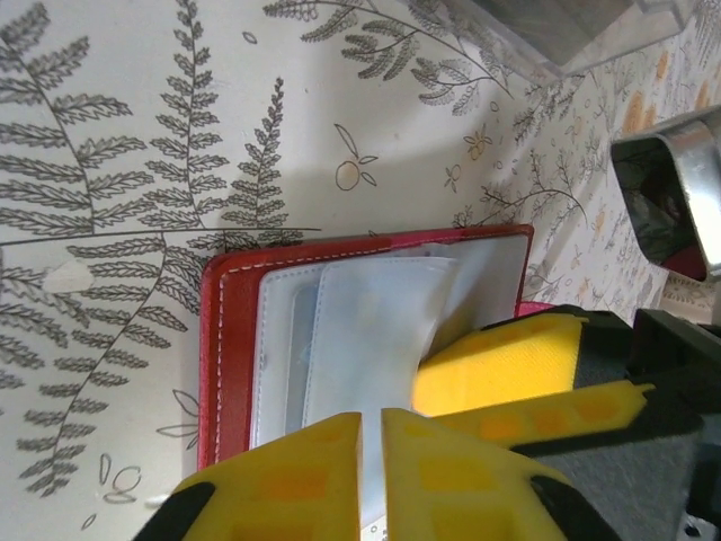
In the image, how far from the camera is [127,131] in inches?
3.02

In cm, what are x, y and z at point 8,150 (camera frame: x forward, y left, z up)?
(6.6, 5.4, 1.8)

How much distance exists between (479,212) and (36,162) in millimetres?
142

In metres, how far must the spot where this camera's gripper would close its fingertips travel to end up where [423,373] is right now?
0.068

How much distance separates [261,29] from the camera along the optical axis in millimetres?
89

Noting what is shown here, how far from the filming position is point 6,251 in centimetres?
6.9

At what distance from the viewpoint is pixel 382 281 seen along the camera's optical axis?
0.131 m

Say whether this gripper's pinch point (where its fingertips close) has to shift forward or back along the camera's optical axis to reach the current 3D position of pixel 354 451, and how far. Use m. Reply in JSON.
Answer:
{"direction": "back", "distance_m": 0.021}

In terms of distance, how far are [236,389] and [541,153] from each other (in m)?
0.168

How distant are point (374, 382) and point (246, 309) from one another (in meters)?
0.059

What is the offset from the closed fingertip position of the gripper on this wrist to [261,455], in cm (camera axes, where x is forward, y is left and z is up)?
(-2.2, 1.9, 0.4)

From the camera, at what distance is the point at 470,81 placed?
146mm

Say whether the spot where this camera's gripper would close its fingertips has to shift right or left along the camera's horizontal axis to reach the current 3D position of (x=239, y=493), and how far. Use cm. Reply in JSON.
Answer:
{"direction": "left", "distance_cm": 1.9}

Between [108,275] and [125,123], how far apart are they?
0.091 ft

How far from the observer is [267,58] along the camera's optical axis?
92 mm

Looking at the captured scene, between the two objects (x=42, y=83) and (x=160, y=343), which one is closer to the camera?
(x=42, y=83)

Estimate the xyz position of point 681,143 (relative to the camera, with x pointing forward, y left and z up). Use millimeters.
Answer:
(105, -77, 31)

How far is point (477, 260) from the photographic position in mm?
173

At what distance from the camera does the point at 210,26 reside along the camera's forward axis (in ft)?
0.269

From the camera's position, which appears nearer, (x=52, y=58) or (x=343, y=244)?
(x=52, y=58)

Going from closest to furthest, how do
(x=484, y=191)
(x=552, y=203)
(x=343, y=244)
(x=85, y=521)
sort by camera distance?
(x=85, y=521) < (x=343, y=244) < (x=484, y=191) < (x=552, y=203)

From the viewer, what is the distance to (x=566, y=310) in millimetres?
161

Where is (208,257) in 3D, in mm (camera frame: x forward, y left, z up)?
(94, 33, 3)

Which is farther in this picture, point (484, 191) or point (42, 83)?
point (484, 191)

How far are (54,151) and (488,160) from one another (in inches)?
5.49

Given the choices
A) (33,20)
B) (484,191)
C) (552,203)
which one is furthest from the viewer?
(552,203)

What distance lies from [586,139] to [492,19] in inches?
5.11
